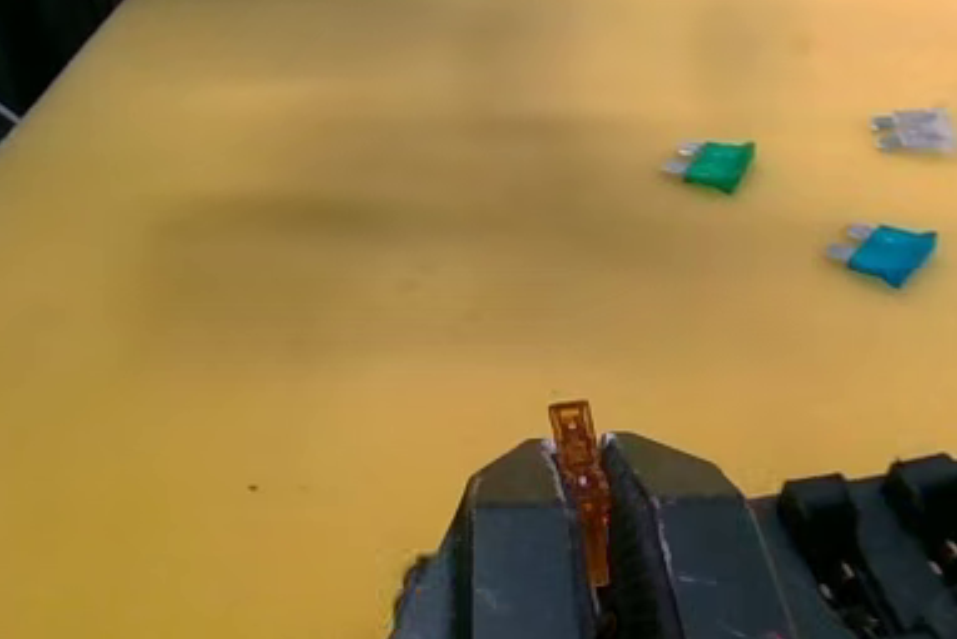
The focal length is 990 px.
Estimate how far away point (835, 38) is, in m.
0.299
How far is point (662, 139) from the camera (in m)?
0.259
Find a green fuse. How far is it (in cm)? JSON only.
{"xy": [715, 164], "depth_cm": 24.0}
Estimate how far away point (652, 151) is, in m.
0.254
